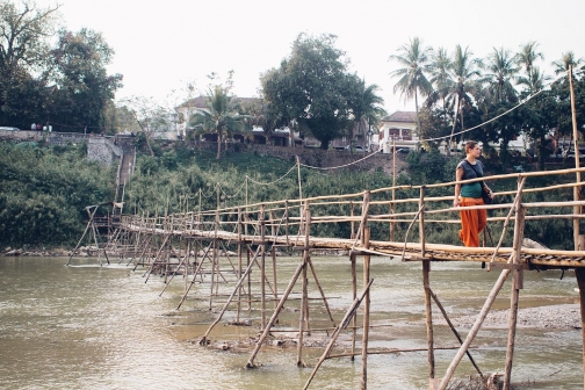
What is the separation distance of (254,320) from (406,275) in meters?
14.1

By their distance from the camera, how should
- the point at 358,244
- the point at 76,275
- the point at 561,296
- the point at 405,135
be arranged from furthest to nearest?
the point at 405,135, the point at 76,275, the point at 561,296, the point at 358,244

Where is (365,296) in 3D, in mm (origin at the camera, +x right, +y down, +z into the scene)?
(1126, 1574, 9379)

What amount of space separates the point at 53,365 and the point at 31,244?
28.1 m

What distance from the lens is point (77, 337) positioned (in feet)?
48.9

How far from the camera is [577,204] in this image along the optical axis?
5557 millimetres

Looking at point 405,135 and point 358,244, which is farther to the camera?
point 405,135

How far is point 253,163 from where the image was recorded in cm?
4910

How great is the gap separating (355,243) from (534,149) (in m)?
45.4

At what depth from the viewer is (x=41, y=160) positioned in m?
42.9

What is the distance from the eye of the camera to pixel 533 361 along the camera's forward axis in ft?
38.3

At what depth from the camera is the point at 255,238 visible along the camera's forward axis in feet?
49.1

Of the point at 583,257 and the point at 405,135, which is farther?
the point at 405,135

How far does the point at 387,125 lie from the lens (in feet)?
206

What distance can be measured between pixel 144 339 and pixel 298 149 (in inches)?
1484

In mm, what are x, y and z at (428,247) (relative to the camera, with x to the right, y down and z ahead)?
(1790, 693, 7920)

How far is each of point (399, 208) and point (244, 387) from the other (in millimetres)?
35600

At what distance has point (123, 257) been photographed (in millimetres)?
36405

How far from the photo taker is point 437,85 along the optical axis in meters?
50.5

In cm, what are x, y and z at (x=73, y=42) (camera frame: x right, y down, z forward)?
(-1740, -1215, 4920)

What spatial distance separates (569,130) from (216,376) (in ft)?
135

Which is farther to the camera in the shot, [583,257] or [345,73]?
[345,73]

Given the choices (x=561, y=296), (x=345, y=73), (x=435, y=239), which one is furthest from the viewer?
(x=345, y=73)
